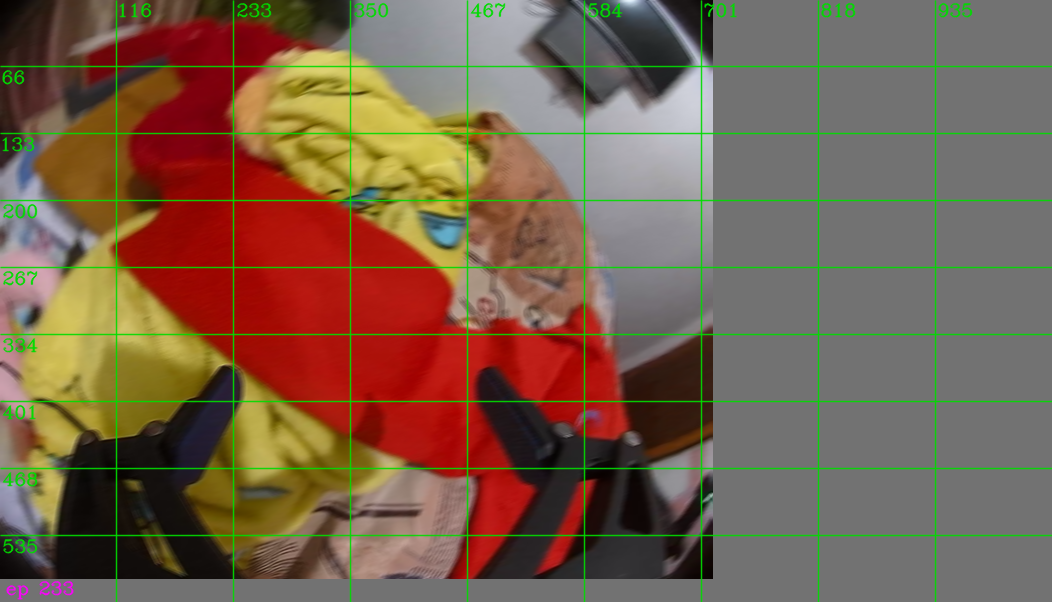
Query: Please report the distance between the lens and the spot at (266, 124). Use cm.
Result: 19.1 cm
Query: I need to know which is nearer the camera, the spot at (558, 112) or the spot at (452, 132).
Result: the spot at (452, 132)
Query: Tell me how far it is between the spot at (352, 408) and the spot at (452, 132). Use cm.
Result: 44.5 cm
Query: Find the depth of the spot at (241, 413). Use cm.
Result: 12.8 cm
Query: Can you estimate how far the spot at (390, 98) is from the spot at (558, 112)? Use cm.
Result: 116.8 cm
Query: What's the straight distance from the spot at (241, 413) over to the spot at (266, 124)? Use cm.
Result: 20.7 cm
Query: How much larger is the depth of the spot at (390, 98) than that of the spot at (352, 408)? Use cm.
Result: 8.6 cm
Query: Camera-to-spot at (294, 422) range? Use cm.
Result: 14.0 cm
